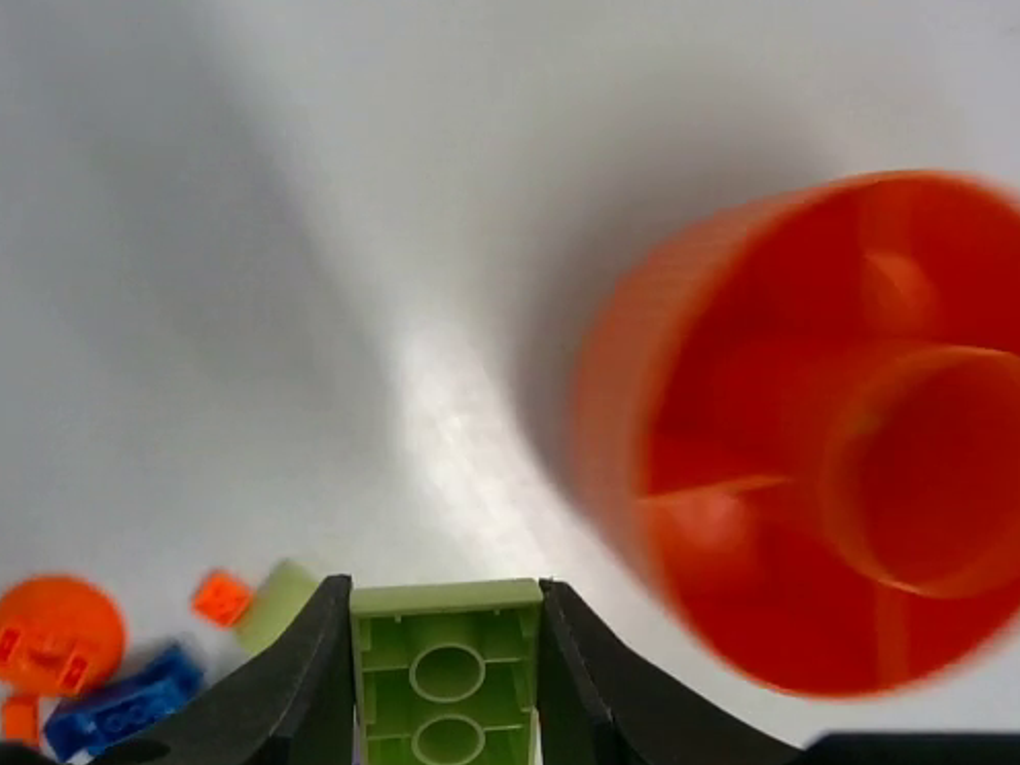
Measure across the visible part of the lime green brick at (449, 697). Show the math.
Real size: about 1.9 cm
Edges: (361, 703), (536, 692)
Size in the image = sqrt((536 - 361)^2 + (703 - 692)^2) = 175 px
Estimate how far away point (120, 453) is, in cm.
27.8
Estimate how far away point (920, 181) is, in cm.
20.2
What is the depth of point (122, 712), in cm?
28.1
